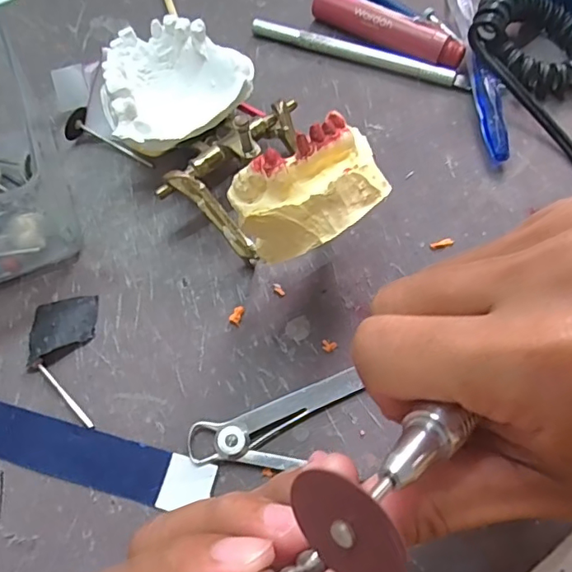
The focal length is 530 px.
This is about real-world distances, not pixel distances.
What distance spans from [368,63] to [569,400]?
0.763 feet

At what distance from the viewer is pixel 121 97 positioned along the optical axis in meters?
0.234

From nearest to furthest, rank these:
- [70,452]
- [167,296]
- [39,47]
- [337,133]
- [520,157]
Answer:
[337,133] → [70,452] → [167,296] → [520,157] → [39,47]

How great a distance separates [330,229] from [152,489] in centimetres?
12.3

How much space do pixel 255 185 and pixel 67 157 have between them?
138mm

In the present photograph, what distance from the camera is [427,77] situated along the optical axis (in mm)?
281

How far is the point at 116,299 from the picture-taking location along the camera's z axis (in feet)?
0.780

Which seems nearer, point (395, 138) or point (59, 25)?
point (395, 138)

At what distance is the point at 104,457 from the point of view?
0.211 meters

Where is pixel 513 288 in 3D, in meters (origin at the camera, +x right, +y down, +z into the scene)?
(0.053, 0.001, 0.123)

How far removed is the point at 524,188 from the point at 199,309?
16.6 centimetres

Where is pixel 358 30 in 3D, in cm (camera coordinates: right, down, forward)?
(4.0, -14.0, 29.0)

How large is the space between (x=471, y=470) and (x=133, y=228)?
0.186 m

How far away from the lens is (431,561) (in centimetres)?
19.3

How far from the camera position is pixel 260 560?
0.112 meters

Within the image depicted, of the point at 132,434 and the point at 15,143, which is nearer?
the point at 132,434

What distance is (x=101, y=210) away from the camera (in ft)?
0.843

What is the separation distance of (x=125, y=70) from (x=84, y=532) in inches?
7.88

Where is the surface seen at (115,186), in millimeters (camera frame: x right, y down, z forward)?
(-85, -49, 263)

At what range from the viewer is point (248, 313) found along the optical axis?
0.768 feet

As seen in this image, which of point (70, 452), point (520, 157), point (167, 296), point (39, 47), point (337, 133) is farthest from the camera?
point (39, 47)

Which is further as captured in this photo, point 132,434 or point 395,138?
point 395,138

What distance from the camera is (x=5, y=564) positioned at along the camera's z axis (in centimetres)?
19.6
